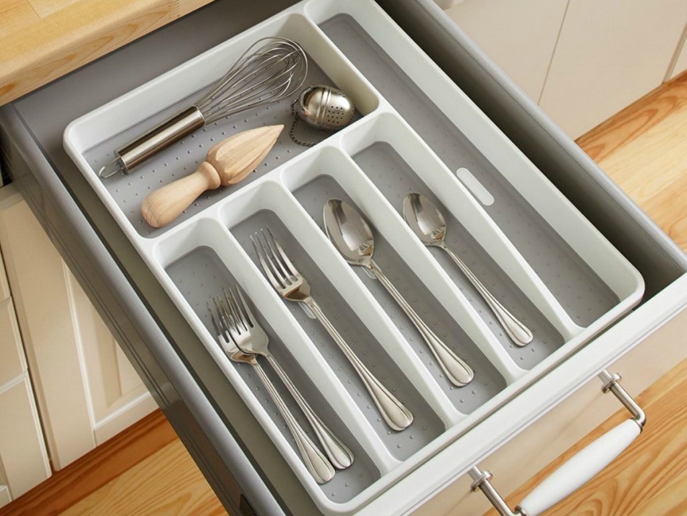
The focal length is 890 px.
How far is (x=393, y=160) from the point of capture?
0.94 meters

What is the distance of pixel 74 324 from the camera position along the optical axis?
118 centimetres

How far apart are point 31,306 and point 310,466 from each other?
0.51m

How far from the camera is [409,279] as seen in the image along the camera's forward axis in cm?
87

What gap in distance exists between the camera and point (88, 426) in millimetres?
1394

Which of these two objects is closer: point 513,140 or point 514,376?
point 514,376

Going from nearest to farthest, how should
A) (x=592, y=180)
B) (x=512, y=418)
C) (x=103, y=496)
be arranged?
1. (x=512, y=418)
2. (x=592, y=180)
3. (x=103, y=496)

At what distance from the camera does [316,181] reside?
924mm

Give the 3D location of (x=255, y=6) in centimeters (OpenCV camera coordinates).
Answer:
(-10, -28, 100)

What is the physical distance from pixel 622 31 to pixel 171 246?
100 cm

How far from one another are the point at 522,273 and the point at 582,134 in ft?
3.37

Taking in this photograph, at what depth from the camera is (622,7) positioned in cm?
146

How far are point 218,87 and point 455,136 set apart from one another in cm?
26

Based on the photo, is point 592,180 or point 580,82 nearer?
point 592,180

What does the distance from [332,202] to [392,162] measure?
0.30 feet

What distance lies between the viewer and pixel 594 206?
88 centimetres

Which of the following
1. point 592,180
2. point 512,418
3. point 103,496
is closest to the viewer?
point 512,418

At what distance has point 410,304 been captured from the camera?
0.85 meters

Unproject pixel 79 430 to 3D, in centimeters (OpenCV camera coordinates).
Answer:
(-41, 27, 139)

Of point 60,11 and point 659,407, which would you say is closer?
point 60,11

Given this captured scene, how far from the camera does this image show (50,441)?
1.36 metres

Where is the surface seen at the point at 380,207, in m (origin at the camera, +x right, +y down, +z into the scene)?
(0.04, -0.05, 0.86)

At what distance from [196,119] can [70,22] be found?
0.50 ft
